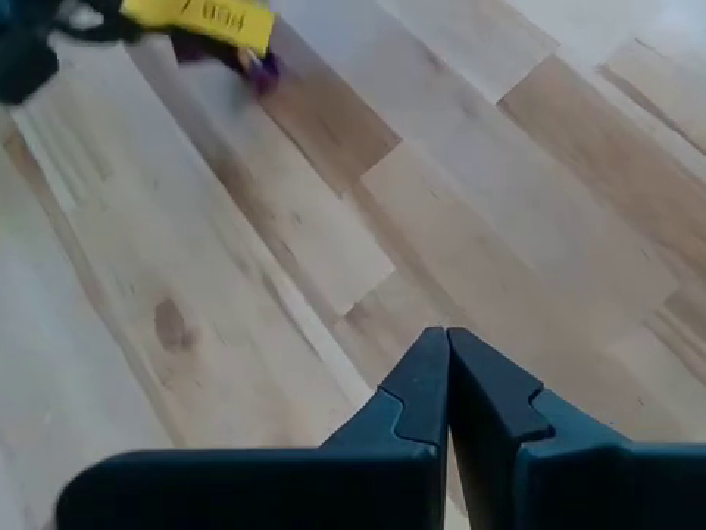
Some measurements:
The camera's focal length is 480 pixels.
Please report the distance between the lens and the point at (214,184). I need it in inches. The camera is 10.7 inches from the point at (214,184).
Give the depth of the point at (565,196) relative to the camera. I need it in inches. The point at (565,196) sits about 8.0 inches away.
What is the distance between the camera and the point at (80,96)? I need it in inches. Depth: 13.0 inches.
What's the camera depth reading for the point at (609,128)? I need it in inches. The camera is 8.0 inches from the point at (609,128).
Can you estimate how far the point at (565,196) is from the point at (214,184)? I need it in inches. About 7.3 inches, straight-line.
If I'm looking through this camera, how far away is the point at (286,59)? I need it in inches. 11.0 inches, roughly.
